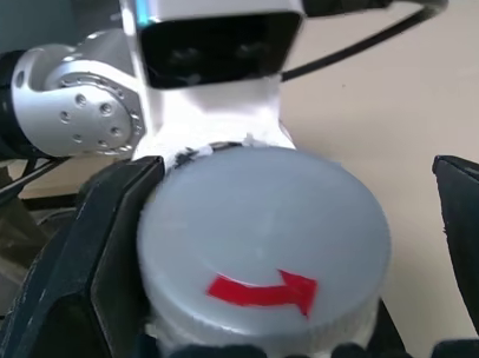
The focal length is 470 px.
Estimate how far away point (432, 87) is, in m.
0.518
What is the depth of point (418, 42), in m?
0.608
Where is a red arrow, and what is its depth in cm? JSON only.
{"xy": [260, 291], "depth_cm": 9.2}
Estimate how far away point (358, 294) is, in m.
0.093
